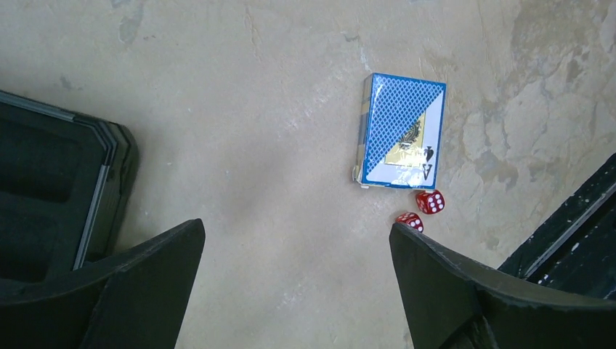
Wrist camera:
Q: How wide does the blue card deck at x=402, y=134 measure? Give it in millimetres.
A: Around 69 mm.
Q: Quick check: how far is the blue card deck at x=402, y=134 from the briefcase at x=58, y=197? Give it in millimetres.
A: Around 250 mm.
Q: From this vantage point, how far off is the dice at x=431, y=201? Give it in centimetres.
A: Around 26.9 cm.
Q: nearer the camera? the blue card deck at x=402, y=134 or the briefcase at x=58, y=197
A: The briefcase.
